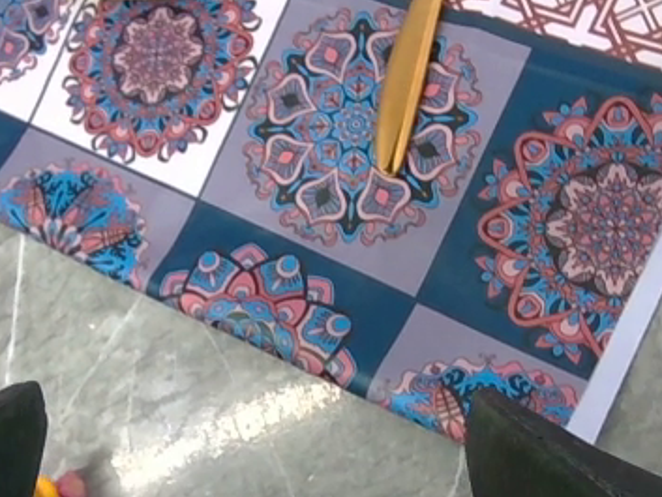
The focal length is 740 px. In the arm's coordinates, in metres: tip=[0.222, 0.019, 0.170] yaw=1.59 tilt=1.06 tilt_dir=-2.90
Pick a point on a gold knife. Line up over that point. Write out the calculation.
Gold knife: at (421, 17)
Going straight down, the gripper lands at: (408, 409)
Error right in the picture ~ 0.007 m
Error up in the picture ~ 0.170 m
Picture right, in the arm's axes = (cos(yaw), sin(yaw)) = (cos(1.59), sin(1.59)) = (-0.019, 1.000)
Picture up, in the arm's axes = (-sin(yaw), cos(yaw)) = (-1.000, -0.019)
Move = error right * picture right + error up * picture up = 0.007 * (-0.019, 1.000) + 0.170 * (-1.000, -0.019) = (-0.170, 0.004) m
Goal = tip + move = (0.222, 0.019) + (-0.170, 0.004) = (0.052, 0.023) m
Length of the move = sqrt((-0.170)**2 + 0.004**2) = 0.170 m
Lined up before the move (within 0.02 m)? 0.170 >= 0.02, so no
